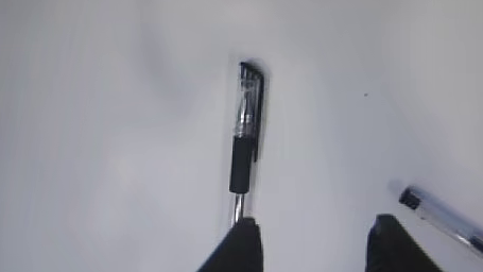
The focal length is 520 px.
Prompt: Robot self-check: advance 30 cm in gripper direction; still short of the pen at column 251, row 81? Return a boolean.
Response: false

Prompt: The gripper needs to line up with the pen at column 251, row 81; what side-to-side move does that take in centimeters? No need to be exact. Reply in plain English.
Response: Measured sideways from the fingers, the position of the pen at column 251, row 81 is 3 cm left.

